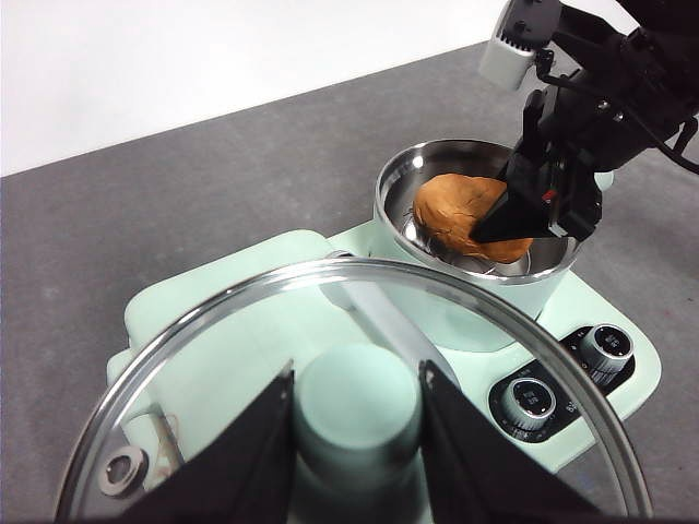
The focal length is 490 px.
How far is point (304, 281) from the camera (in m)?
0.178
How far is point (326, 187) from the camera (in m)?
0.588
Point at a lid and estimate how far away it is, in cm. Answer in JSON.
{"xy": [321, 332], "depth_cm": 34.1}
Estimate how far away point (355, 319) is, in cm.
33.5
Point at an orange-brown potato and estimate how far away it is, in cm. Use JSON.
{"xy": [452, 201], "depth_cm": 38.2}
